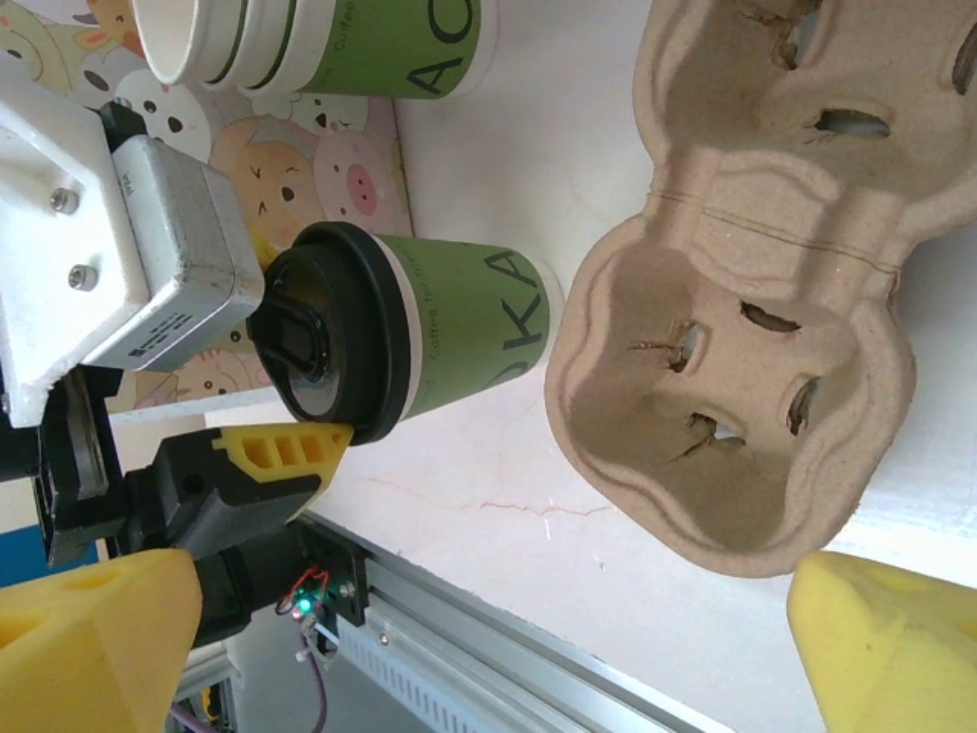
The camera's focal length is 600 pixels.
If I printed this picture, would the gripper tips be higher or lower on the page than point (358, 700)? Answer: Higher
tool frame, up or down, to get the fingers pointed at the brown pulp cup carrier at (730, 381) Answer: Down
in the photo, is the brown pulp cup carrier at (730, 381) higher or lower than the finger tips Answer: Higher
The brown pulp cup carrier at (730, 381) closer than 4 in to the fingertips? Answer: No
